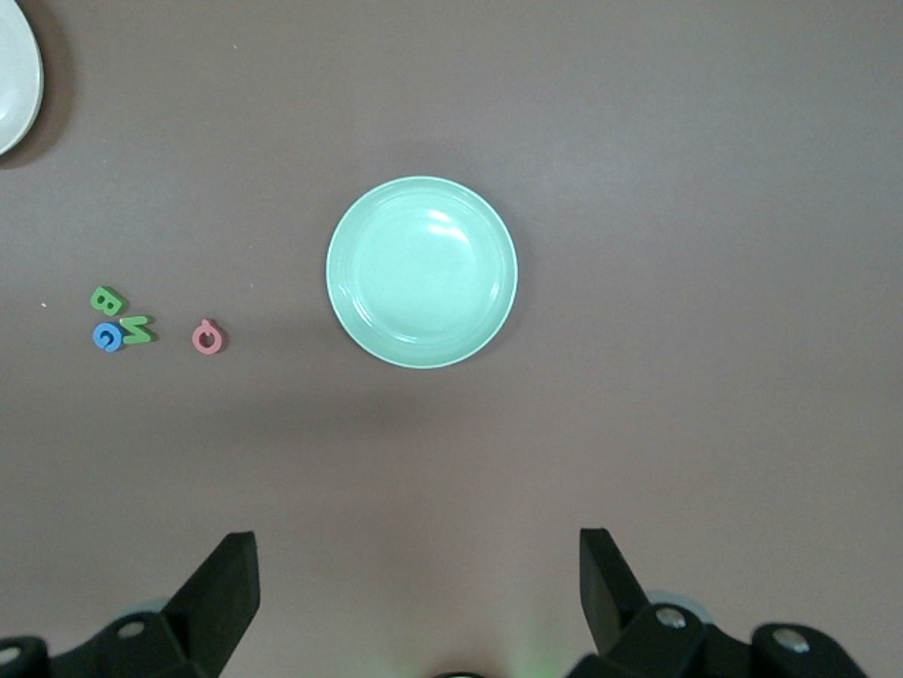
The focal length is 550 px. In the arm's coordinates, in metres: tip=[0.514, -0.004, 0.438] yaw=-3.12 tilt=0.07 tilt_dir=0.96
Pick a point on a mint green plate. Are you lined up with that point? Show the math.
Mint green plate: at (421, 260)
Where the gripper would land: (457, 326)
Offset right in the image ≈ -0.037 m
Offset up in the image ≈ 0.071 m
Image right, in the arm's axes = (cos(yaw), sin(yaw)) = (cos(-3.12), sin(-3.12)) = (-1.000, -0.022)
Image up, in the arm's axes = (-sin(yaw), cos(yaw)) = (0.022, -1.000)
Move = offset right × image right + offset up × image up = -0.037 × (-1.000, -0.022) + 0.071 × (0.022, -1.000) = (0.039, -0.070) m
Goal = tip + move = (0.514, -0.004) + (0.039, -0.070) = (0.553, -0.074) m
Distance to move = √(0.039² + (-0.070)²) = 0.080 m
Lined up (within 0.02 m)? 0.080 ≥ 0.02, so no
